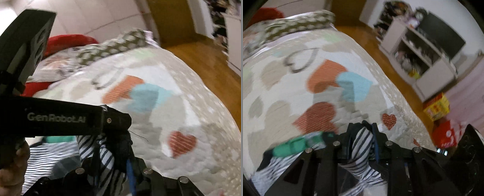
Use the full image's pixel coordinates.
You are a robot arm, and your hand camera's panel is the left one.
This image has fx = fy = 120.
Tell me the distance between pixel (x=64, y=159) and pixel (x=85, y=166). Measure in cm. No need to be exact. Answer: ~14 centimeters
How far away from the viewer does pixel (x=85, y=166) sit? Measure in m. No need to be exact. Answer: ~0.08 meters
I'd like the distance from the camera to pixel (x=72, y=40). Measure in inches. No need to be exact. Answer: ~32 inches
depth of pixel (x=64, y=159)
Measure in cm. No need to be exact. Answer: ~18 centimeters
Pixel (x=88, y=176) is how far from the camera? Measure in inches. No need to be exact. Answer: ~3 inches
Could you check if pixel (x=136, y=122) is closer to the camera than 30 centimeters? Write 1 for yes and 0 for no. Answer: 1
